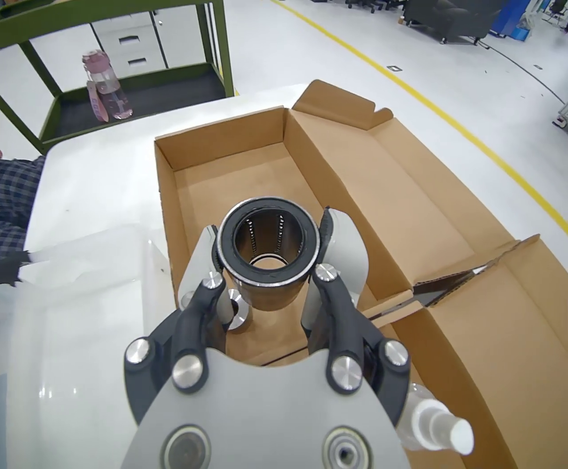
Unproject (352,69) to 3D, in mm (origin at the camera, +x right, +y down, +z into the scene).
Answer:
(706, -1438, 1838)

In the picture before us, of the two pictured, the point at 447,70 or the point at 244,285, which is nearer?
the point at 244,285

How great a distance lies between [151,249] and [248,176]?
0.202 metres

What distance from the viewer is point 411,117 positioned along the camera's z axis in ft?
4.806

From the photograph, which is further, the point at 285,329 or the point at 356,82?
the point at 356,82

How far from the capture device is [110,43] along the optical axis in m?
1.306

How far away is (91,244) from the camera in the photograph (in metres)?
0.202

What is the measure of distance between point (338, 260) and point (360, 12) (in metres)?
4.398

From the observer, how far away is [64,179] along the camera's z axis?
37.1cm

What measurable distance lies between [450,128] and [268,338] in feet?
6.304

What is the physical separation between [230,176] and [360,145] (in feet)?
0.761

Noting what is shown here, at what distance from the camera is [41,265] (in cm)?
19.8

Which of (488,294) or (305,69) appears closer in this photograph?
(488,294)

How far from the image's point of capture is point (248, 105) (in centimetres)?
45.7

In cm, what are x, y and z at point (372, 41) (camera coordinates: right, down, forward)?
(111.1, -210.7, 223.7)

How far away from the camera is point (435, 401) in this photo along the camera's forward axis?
112 millimetres

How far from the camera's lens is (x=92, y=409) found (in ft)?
0.684

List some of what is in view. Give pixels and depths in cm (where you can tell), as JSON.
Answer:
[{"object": "bottle", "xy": [433, 429], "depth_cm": 9.8}, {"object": "bearing", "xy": [269, 272]}]
